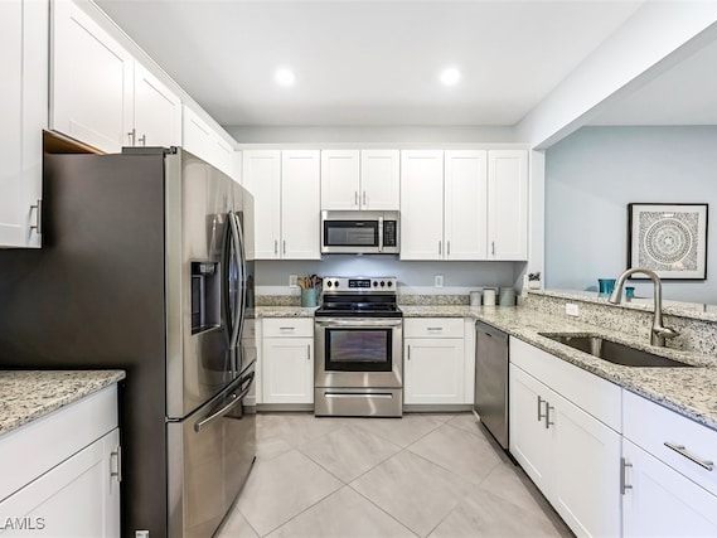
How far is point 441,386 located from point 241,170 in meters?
2.68

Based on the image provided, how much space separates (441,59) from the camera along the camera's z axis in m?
2.47

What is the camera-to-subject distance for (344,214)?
11.1 feet

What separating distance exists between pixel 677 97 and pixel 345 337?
3.39m

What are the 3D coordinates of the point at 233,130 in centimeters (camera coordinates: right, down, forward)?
(-127, -141, 372)

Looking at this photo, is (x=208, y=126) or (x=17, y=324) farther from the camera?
(x=208, y=126)

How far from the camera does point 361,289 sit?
3.53m

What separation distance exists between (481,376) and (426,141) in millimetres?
2314

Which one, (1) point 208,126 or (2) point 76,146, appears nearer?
(2) point 76,146

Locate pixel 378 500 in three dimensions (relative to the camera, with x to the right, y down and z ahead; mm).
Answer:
(111, 1281, 2017)

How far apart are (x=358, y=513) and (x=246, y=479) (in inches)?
28.0

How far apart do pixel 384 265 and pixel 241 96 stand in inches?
78.3

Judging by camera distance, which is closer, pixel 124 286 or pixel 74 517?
pixel 74 517

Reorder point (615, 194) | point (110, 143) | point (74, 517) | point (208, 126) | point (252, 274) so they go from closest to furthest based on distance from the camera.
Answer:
point (74, 517)
point (110, 143)
point (252, 274)
point (208, 126)
point (615, 194)

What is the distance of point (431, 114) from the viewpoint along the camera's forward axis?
3.38m

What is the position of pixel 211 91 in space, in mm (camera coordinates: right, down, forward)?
(-1186, -1429, 2946)

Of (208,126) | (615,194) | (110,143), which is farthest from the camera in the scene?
(615,194)

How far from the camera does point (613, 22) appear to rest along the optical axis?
6.69 ft

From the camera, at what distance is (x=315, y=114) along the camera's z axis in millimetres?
3381

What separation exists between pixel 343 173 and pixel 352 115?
1.81ft

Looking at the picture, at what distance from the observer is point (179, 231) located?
148 cm

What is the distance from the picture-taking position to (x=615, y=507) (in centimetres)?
135

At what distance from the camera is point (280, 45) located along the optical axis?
2.31m
